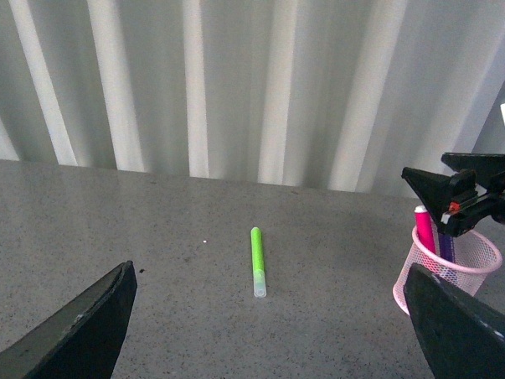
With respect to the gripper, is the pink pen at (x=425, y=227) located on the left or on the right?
right

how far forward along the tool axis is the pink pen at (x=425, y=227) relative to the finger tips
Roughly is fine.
23cm

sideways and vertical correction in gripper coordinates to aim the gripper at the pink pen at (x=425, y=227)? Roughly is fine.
20cm to the right, then 14cm down

